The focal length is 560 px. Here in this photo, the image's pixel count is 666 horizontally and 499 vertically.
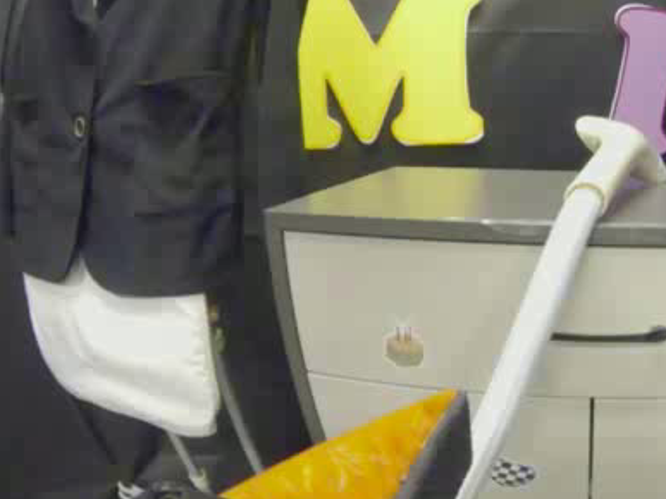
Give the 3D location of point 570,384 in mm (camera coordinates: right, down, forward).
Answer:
(165, 118, 373)

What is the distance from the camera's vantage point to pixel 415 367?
423 mm

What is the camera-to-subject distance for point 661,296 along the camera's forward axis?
324 mm

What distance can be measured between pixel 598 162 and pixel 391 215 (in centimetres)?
16.5

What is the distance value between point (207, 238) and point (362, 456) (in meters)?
0.448

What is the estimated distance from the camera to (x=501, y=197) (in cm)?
46.1

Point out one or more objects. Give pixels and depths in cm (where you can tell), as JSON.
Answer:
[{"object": "white garment steamer wand", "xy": [551, 296], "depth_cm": 31.9}, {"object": "dark jacket", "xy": [147, 73]}, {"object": "dark handle", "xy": [629, 338], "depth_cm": 33.5}]

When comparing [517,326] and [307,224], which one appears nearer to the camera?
[517,326]

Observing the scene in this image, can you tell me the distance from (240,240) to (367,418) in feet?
0.767

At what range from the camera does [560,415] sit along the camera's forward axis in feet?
1.266

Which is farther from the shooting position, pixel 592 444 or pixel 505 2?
pixel 505 2

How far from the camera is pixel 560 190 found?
47.1 cm

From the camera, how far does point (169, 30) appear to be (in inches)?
20.69

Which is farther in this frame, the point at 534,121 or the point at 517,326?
the point at 534,121

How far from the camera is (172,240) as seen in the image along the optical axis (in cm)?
53.1

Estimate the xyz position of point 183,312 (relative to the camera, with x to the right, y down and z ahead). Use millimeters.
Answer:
(-161, 73, 548)

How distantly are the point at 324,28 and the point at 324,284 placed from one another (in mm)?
620

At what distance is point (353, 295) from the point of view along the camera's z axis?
0.426 metres
